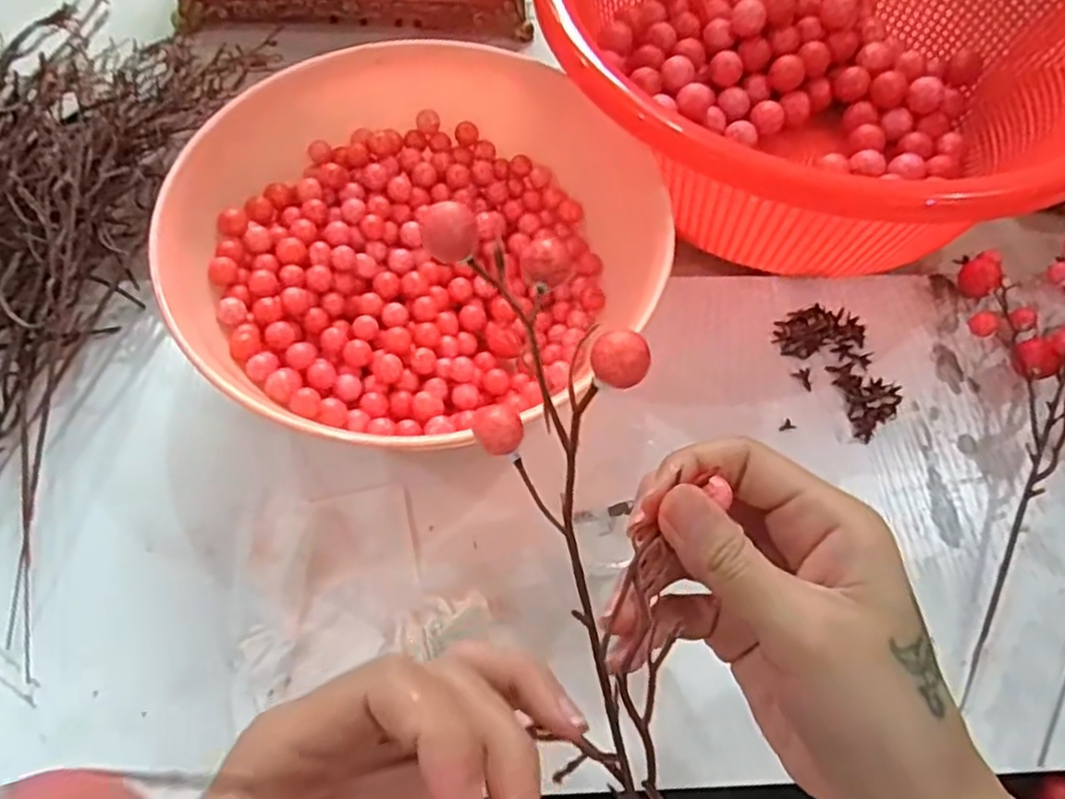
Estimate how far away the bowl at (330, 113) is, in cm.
39.1
